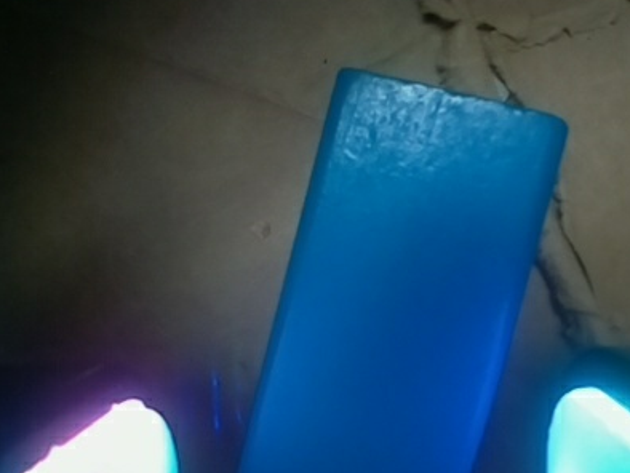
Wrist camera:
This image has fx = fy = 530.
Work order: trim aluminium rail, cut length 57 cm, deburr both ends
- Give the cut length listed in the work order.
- 57 cm
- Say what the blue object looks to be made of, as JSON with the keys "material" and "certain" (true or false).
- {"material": "smooth, slightly glossy material, possibly plastic", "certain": false}
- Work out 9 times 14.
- 126
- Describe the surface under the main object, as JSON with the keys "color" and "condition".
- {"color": "brownish-grey", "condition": "creased or torn in places"}
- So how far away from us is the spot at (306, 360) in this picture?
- 8.9 cm
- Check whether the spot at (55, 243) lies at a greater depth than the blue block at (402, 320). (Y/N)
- Y
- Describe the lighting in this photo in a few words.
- Dim, with bright glowing spots in the lower corners
